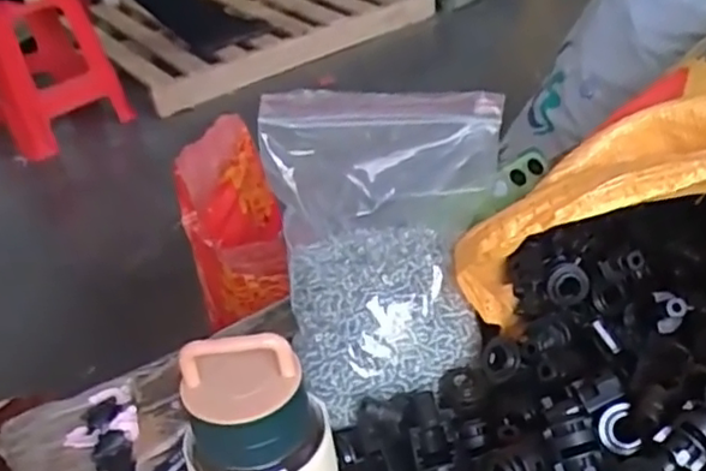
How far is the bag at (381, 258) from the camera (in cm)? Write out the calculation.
Edge pixels: (347, 92), (347, 426)
Physical size ≈ 20.5 cm
Size in pixels = 426 - 92 = 334 px
Focal length ≈ 740 px
Distance = focal length × physical size / size in pixels = 740 × 20.5 / 334 = 45.4 cm
